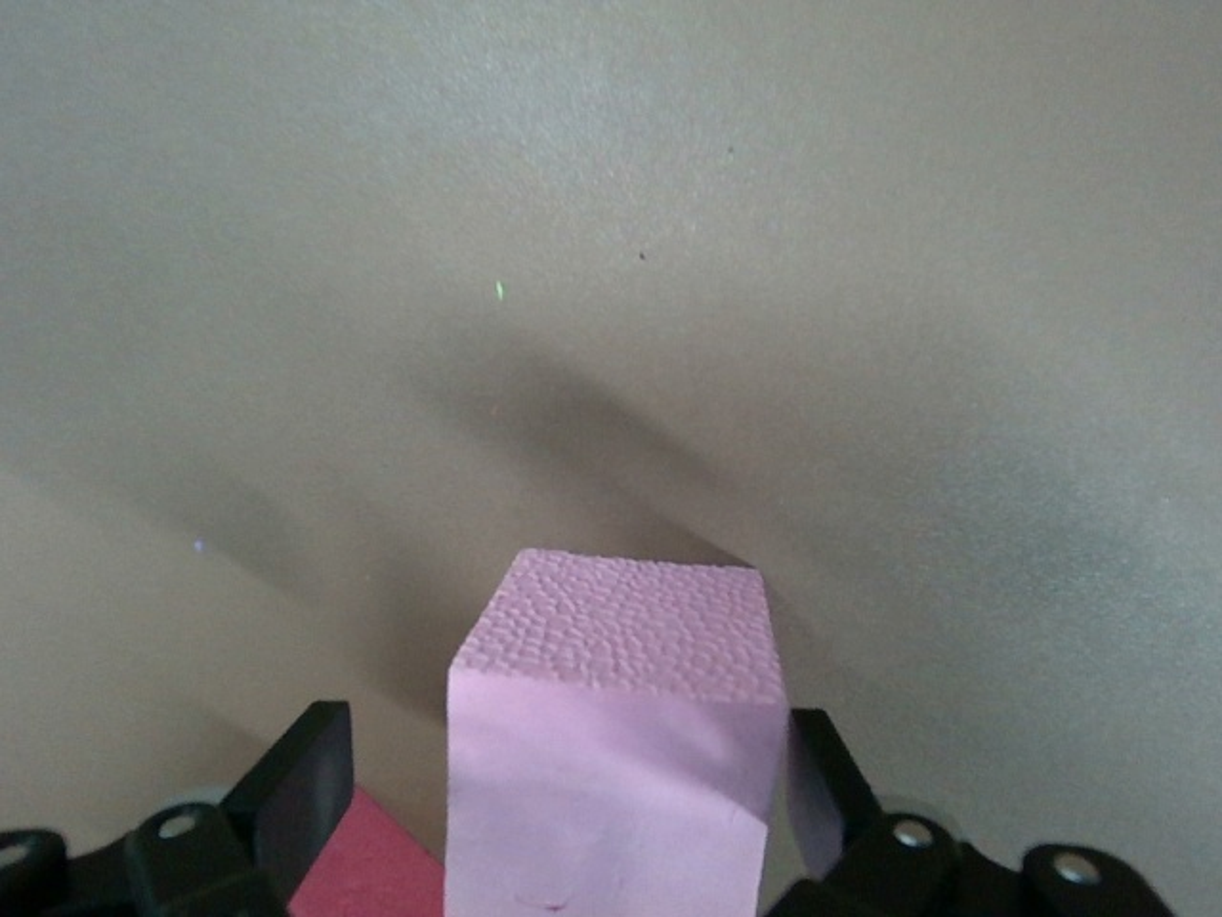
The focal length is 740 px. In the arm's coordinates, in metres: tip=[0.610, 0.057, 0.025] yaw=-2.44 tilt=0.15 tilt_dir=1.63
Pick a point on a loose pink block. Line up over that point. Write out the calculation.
Loose pink block: at (621, 746)
Where the gripper would land: (570, 746)
Error right in the image ~ 0.015 m
Error up in the image ~ 0.020 m
Image right, in the arm's axes = (cos(yaw), sin(yaw)) = (cos(-2.44), sin(-2.44)) = (-0.764, -0.645)
Image up, in the arm's axes = (-sin(yaw), cos(yaw)) = (0.645, -0.764)
Move = error right * image right + error up * image up = 0.015 * (-0.764, -0.645) + 0.020 * (0.645, -0.764) = (0.001, -0.025) m
Target = tip + move = (0.610, 0.057) + (0.001, -0.025) = (0.611, 0.032) m
Length of the move = sqrt(0.001**2 + (-0.025)**2) = 0.025 m
Lined up already (within 0.02 m)? 0.025 >= 0.02, so no
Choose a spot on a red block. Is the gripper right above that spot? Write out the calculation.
Red block: at (361, 870)
Where the gripper would land: (570, 746)
Error right in the image ~ -0.059 m
Error up in the image ~ -0.048 m
Image right, in the arm's axes = (cos(yaw), sin(yaw)) = (cos(-2.44), sin(-2.44)) = (-0.764, -0.645)
Image up, in the arm's axes = (-sin(yaw), cos(yaw)) = (0.645, -0.764)
Move = error right * image right + error up * image up = -0.059 * (-0.764, -0.645) + (-0.048) * (0.645, -0.764) = (0.014, 0.075) m
Target = tip + move = (0.610, 0.057) + (0.014, 0.075) = (0.624, 0.132) m
Length of the move = sqrt(0.014**2 + 0.075**2) = 0.076 m
Lined up (within 0.02 m)? 0.076 >= 0.02, so no
